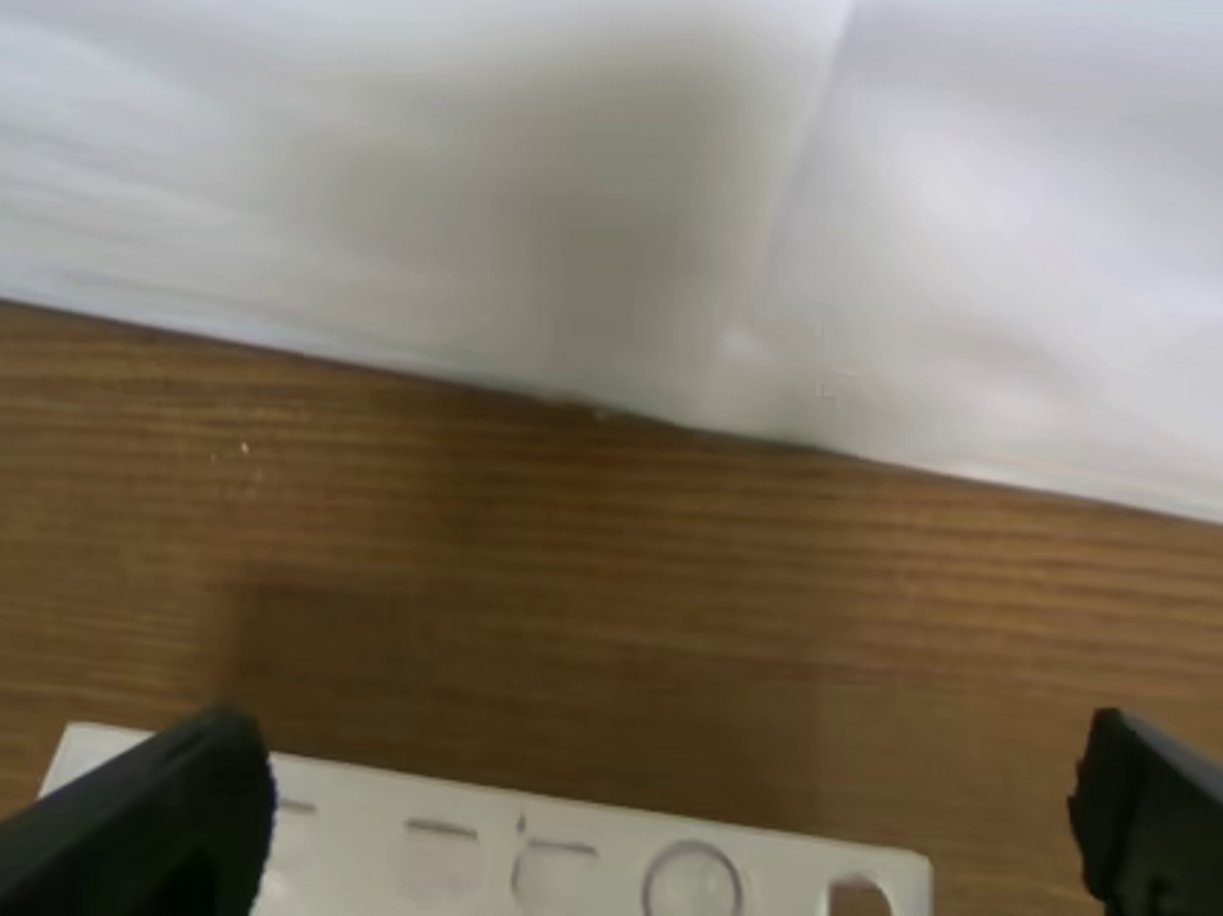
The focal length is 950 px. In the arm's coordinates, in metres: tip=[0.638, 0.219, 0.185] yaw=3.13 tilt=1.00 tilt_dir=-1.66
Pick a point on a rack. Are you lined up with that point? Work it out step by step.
Rack: pixel (397, 839)
Where the gripper would land if lowered vertically: (604, 869)
Gap right in the image: about -0.041 m
Gap up in the image: about 0.004 m
Image right, in the arm's axes = (cos(yaw), sin(yaw)) = (cos(3.13), sin(3.13)) = (-1.000, 0.012)
Image up, in the arm's axes = (-sin(yaw), cos(yaw)) = (-0.012, -1.000)
Move = gap right * image right + gap up * image up = -0.041 * (-1.000, 0.012) + 0.004 * (-0.012, -1.000) = (0.041, -0.004) m
Goal = tip + move = (0.638, 0.219) + (0.041, -0.004) = (0.679, 0.215) m
Length of the move = sqrt(0.041^2 + (-0.004)^2) = 0.041 m
Lined up (within 0.02 m)? 0.041 >= 0.02, so no
